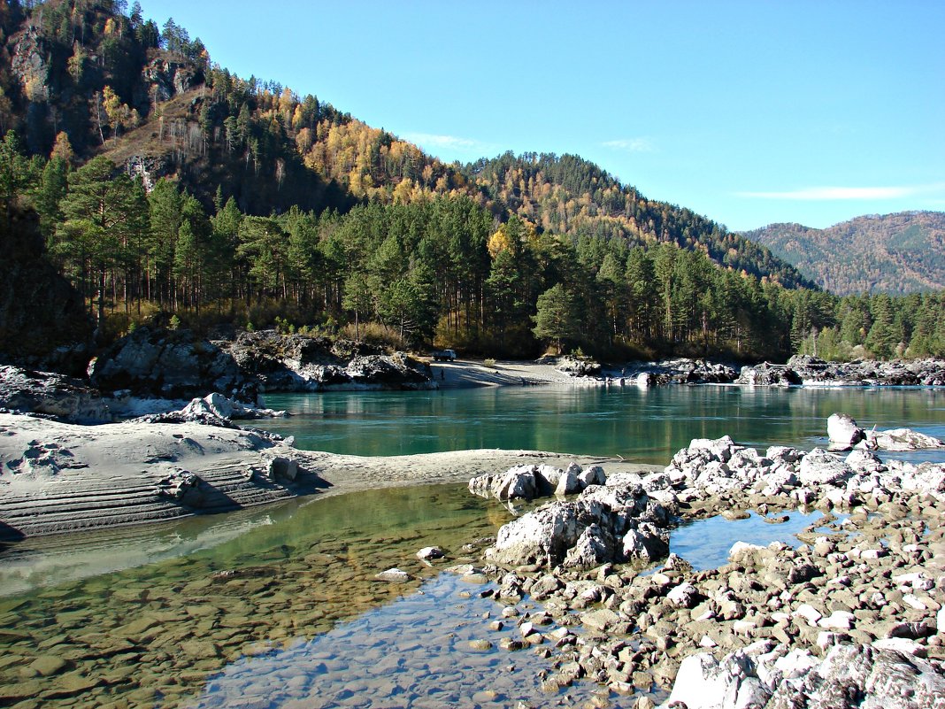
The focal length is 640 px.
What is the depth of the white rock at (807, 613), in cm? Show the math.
Edges: (798, 606), (818, 621)
Real span ≈ 33.2 cm
Span in pixels = √((818 - 798)² + (621 - 606)²) = 25 px
Depth = focal length × real span / span in pixels = 640 × 33.2 / 25 = 849.9 cm
